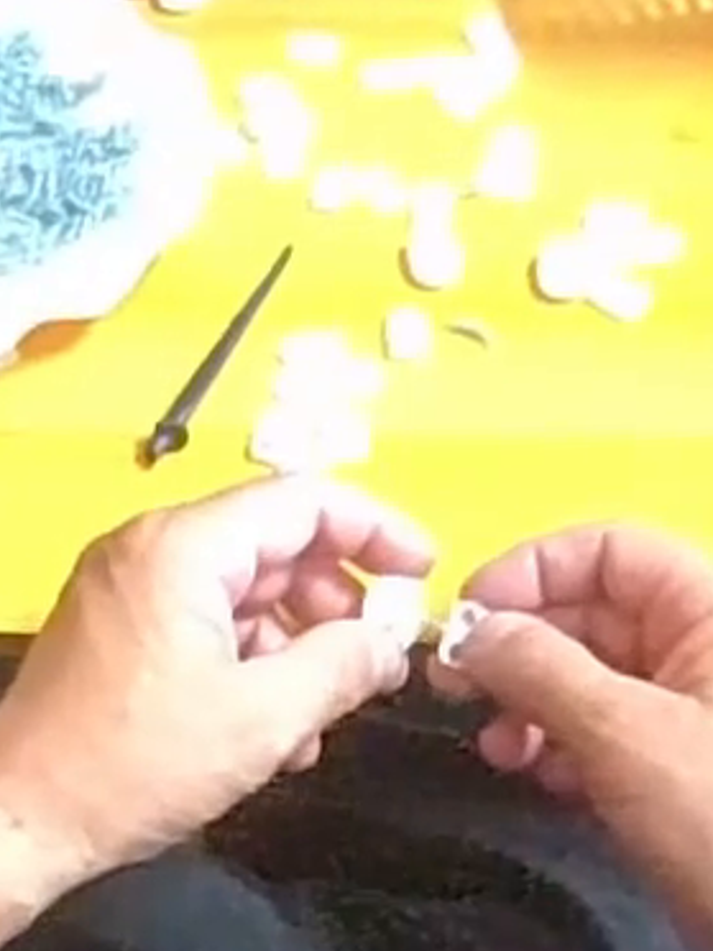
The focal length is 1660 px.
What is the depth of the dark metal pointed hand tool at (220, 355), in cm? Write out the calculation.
Edge pixels: (293, 249), (136, 463)
Actual span across the view ≈ 8.6 cm
Span in pixels = √((293 − 136)² + (463 − 249)²) = 265 px
Distance = focal length × actual span / span in pixels = 1660 × 8.6 / 265 = 53.9 cm
